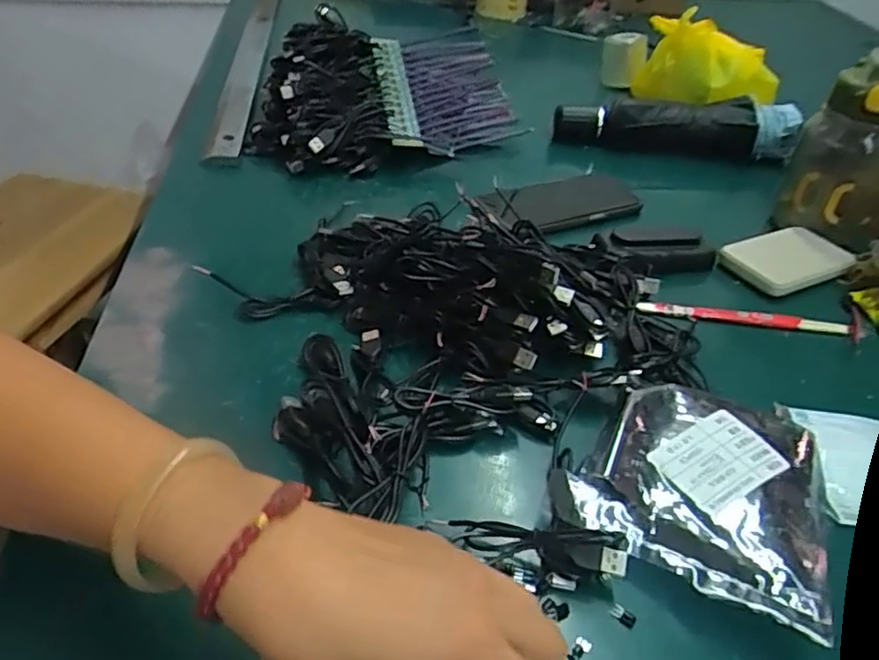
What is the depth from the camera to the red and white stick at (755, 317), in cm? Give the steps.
Edges: (636, 306), (849, 329)
True size across the line of sight ≈ 17.7 cm
Apparent size = √((849 - 636)² + (329 - 306)²) = 214 px
Focal length ≈ 670 px
Depth = focal length · true size / apparent size = 670 · 17.7 / 214 = 55.4 cm
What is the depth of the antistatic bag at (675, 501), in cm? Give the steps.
Edges: (550, 479), (830, 600)
True size across the line of sight ≈ 17.4 cm
Apparent size = √((830 - 550)² + (600 - 479)²) = 305 px
Depth = focal length · true size / apparent size = 670 · 17.4 / 305 = 38.2 cm
